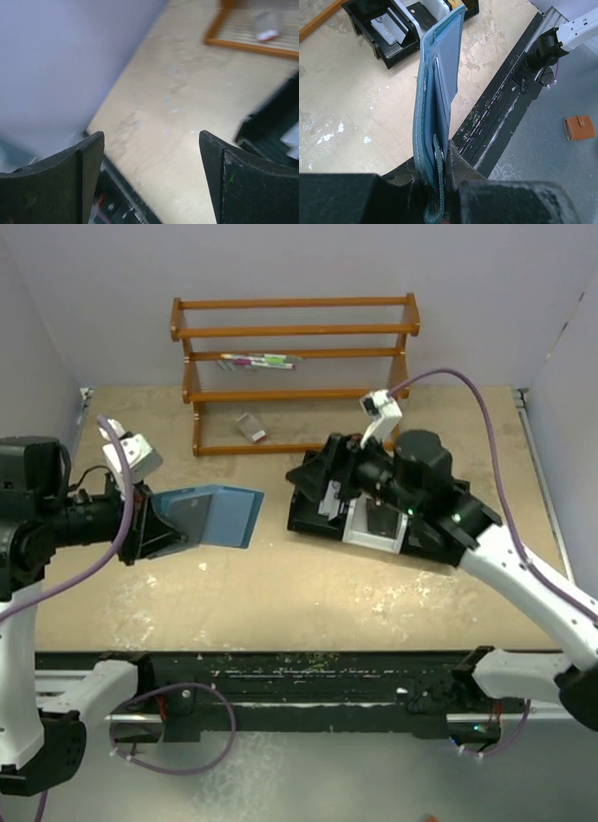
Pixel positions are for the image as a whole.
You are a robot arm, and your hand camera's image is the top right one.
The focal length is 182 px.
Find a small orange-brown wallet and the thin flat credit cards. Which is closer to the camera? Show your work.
Small orange-brown wallet: pixel (580, 127), depth ≈ 60.7 cm
Thin flat credit cards: pixel (384, 28), depth ≈ 52.9 cm
Compare the depths: 52.9 < 60.7
Closer: thin flat credit cards
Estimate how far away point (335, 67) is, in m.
0.48
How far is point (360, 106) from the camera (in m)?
0.47
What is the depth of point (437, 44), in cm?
12.3
